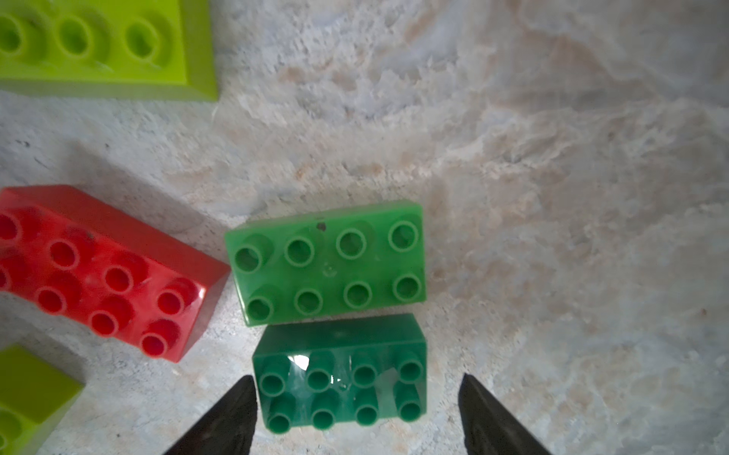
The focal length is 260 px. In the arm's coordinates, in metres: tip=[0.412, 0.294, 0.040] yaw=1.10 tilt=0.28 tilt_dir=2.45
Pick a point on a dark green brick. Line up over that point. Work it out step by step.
Dark green brick: pixel (340, 378)
Going straight down, the gripper lands at: (356, 385)
Offset right in the picture ≈ -0.006 m
Offset up in the picture ≈ 0.004 m
Picture right, in the arm's axes = (cos(yaw), sin(yaw)) = (cos(1.10), sin(1.10)) = (0.454, 0.891)
Picture up, in the arm's axes = (-sin(yaw), cos(yaw)) = (-0.891, 0.454)
Move = offset right · picture right + offset up · picture up = -0.006 · (0.454, 0.891) + 0.004 · (-0.891, 0.454) = (-0.006, -0.004) m
New position = tip + move = (0.412, 0.294) + (-0.006, -0.004) = (0.406, 0.290) m
Length of the move = √((-0.006)² + (-0.004)²) = 0.007 m
Lined up to begin with (within 0.02 m)? 0.007 < 0.02, so yes
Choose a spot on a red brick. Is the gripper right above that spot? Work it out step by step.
Red brick: pixel (107, 272)
Going straight down, the gripper lands at: (356, 385)
Offset right in the picture ≈ -0.079 m
Offset up in the picture ≈ 0.043 m
Picture right, in the arm's axes = (cos(yaw), sin(yaw)) = (cos(1.10), sin(1.10)) = (0.454, 0.891)
Picture up, in the arm's axes = (-sin(yaw), cos(yaw)) = (-0.891, 0.454)
Move = offset right · picture right + offset up · picture up = -0.079 · (0.454, 0.891) + 0.043 · (-0.891, 0.454) = (-0.074, -0.051) m
New position = tip + move = (0.412, 0.294) + (-0.074, -0.051) = (0.338, 0.243) m
Length of the move = √((-0.074)² + (-0.051)²) = 0.090 m
Lined up (within 0.02 m)? 0.090 ≥ 0.02, so no
